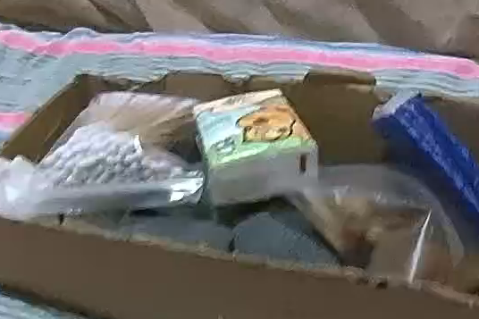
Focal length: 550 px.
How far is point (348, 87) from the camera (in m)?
0.261
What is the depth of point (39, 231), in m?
0.205
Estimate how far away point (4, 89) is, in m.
0.390
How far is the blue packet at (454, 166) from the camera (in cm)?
23.0
